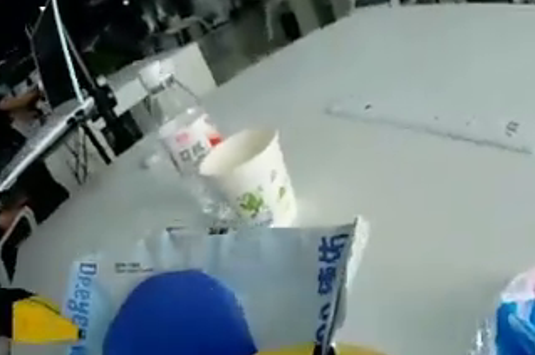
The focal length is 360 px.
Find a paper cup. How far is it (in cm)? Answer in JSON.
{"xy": [244, 168], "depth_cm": 27.9}
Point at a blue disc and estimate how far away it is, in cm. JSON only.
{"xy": [176, 339], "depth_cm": 15.3}
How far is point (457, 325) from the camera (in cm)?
19.6
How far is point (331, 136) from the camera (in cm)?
43.6
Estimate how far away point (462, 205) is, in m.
0.27
